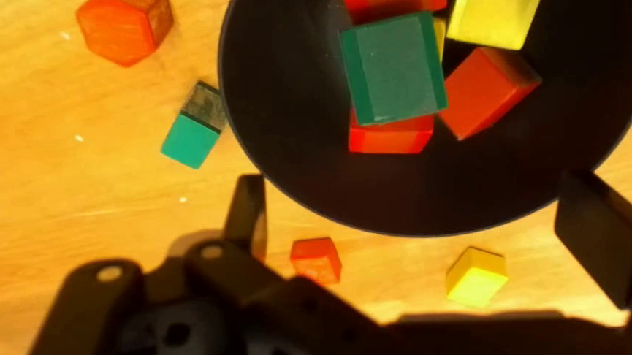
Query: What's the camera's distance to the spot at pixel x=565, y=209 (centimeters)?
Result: 14.9
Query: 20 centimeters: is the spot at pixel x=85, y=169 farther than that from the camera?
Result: Yes.
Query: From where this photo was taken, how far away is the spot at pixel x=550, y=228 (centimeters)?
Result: 34.1
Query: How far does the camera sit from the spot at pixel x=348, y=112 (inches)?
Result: 11.4
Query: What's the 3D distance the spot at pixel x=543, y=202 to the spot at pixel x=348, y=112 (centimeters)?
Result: 10.9
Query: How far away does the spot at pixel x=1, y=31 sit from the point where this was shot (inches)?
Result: 11.9
